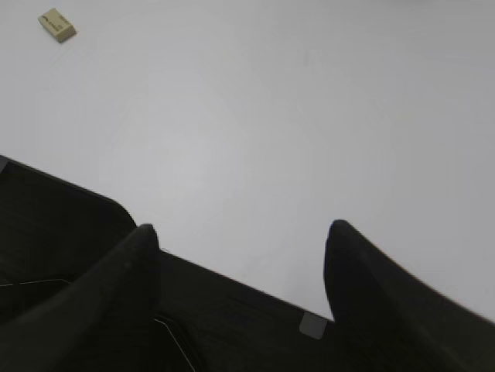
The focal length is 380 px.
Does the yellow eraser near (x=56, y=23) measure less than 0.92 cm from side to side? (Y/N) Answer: N.
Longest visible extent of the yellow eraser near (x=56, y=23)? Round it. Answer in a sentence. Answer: It's 3 cm long.
